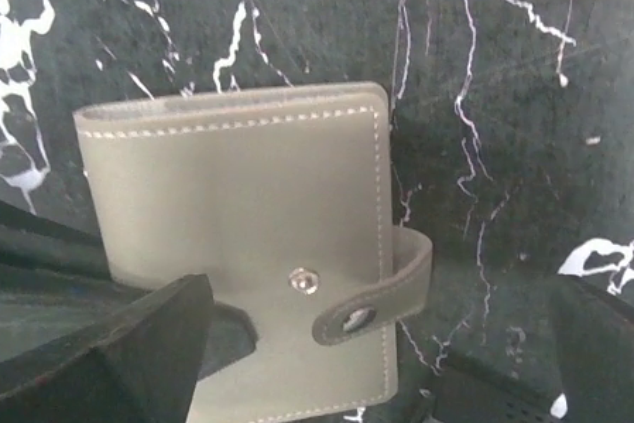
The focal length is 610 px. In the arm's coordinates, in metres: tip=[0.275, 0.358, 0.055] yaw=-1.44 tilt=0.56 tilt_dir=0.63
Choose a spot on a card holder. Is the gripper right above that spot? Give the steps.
Card holder: at (237, 177)
Spot straight below the gripper: (405, 243)
Offset right in the image ≈ -0.036 m
Offset up in the image ≈ 0.025 m
Image right, in the arm's axes = (cos(yaw), sin(yaw)) = (cos(-1.44), sin(-1.44)) = (0.130, -0.991)
Image up, in the arm's axes = (-sin(yaw), cos(yaw)) = (0.991, 0.130)
Move = offset right · image right + offset up · image up = -0.036 · (0.130, -0.991) + 0.025 · (0.991, 0.130) = (0.020, 0.039) m
New position = tip + move = (0.275, 0.358) + (0.020, 0.039) = (0.295, 0.397) m
Distance to move = √(0.020² + 0.039²) = 0.044 m
Lined up (within 0.02 m)? 0.044 ≥ 0.02, so no
